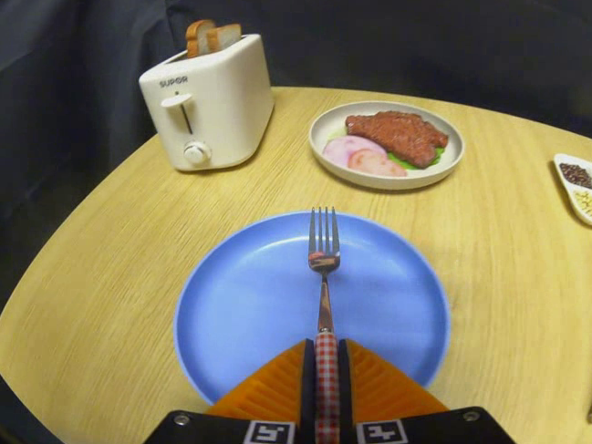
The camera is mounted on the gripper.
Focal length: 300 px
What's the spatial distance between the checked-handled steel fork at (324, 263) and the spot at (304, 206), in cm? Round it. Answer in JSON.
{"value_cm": 14}
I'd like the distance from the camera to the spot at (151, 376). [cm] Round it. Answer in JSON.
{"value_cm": 21}
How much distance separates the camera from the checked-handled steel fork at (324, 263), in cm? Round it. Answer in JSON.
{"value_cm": 21}
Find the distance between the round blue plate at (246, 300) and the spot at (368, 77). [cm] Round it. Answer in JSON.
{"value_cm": 66}
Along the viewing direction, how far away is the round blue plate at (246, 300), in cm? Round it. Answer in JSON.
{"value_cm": 24}
